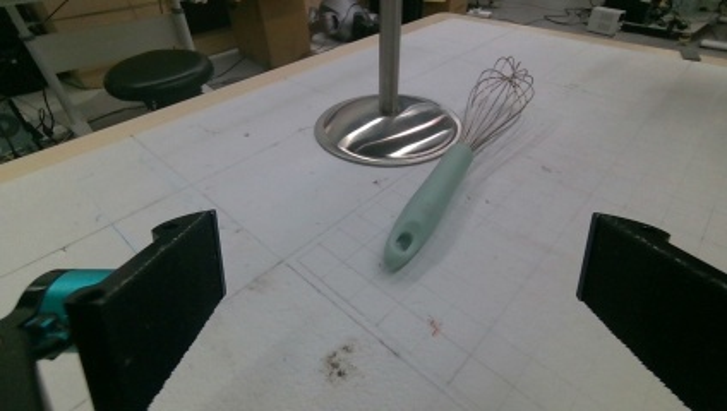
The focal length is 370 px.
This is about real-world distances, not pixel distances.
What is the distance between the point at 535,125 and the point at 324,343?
1.003ft

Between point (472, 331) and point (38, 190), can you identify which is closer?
point (472, 331)

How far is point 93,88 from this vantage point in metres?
1.795

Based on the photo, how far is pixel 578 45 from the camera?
0.567 metres

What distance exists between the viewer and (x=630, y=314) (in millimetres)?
79

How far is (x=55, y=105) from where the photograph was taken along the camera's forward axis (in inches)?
67.24

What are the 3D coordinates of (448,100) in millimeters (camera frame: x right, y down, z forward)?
(97, -122, 428)

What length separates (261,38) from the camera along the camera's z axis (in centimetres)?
200.7

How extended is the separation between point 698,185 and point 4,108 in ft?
5.828

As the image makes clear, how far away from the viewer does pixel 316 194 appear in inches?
11.78

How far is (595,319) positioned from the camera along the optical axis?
207 mm

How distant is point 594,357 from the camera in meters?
0.190

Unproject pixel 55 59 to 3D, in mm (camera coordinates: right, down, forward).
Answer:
(-1238, -590, 1484)

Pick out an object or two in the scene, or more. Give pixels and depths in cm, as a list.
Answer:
- mint-green handle [429,206]: 25.5 cm

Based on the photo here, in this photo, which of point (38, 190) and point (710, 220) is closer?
point (710, 220)

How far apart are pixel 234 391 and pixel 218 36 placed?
2.449 meters

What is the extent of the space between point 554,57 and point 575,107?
0.531 ft
